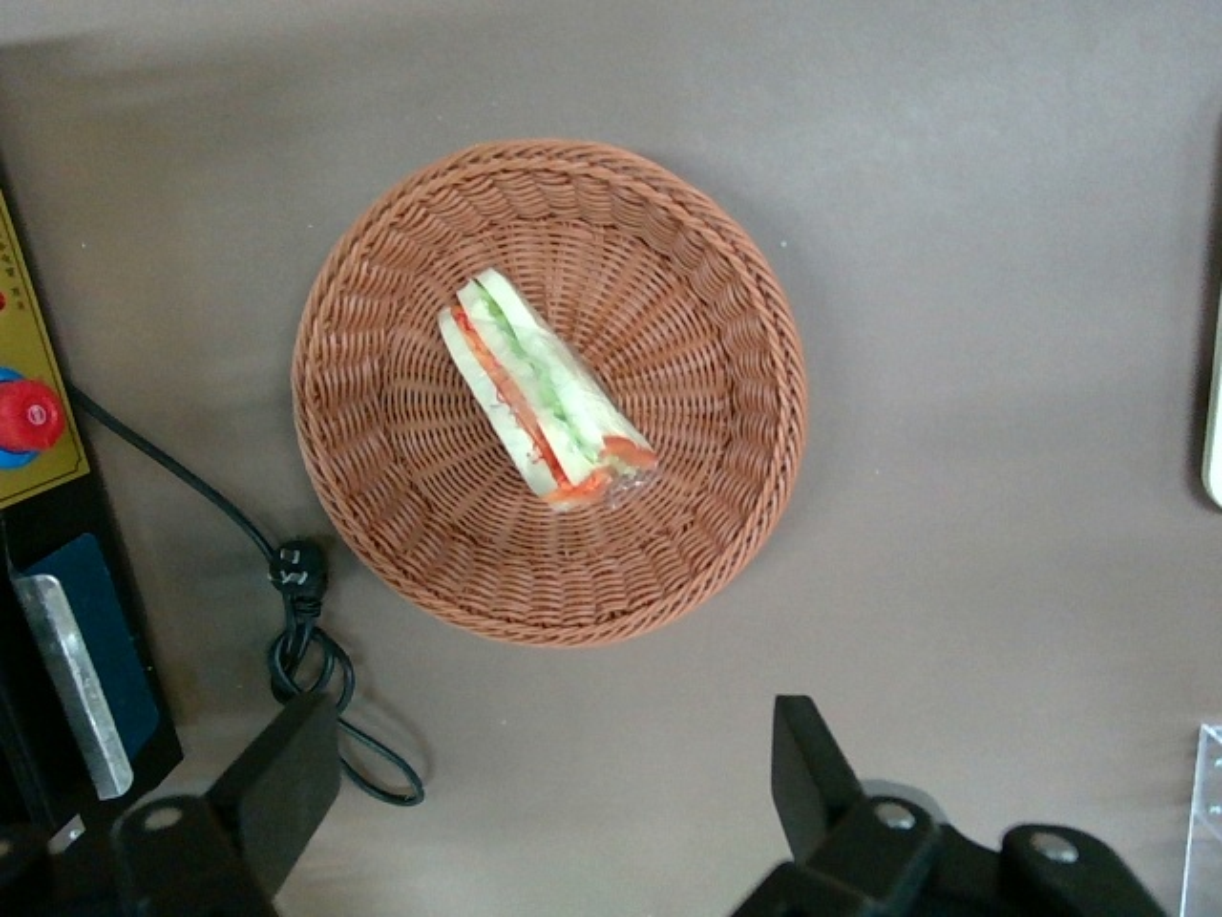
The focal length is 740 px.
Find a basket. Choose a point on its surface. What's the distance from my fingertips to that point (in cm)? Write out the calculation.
Where the fingertips would meet: at (561, 705), depth ≈ 16.3 cm
Basket: at (382, 268), depth ≈ 41.6 cm
Forward = object depth - fingertip depth = 41.6 - 16.3 = 25.3 cm
Right of the fingertips ≈ -11.9 cm
Down from the fingertips ≈ -16.5 cm
Straight-line distance = √(forward² + right² + down²) = √(25.3² + (-11.9)² + (-16.5)²) = 32.5 cm
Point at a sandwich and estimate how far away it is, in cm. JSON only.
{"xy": [545, 415], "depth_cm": 36.5}
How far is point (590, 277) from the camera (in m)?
0.43
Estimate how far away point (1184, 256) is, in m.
0.43
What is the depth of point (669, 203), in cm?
37.7
